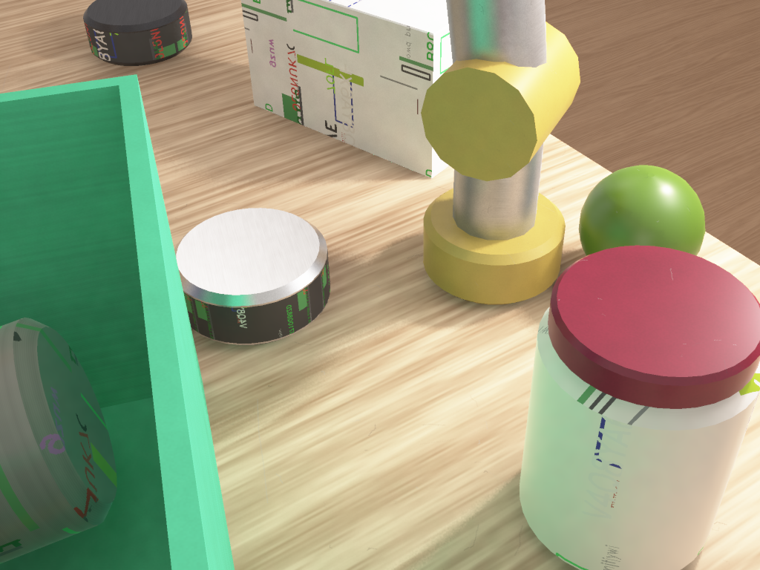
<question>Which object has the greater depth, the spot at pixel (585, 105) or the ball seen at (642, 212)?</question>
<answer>The spot at pixel (585, 105).</answer>
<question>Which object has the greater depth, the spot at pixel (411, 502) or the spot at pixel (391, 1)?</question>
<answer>The spot at pixel (391, 1).</answer>
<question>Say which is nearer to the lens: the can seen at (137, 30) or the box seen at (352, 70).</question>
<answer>The box.</answer>
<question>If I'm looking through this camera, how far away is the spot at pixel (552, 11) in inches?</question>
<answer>121.2 in.</answer>
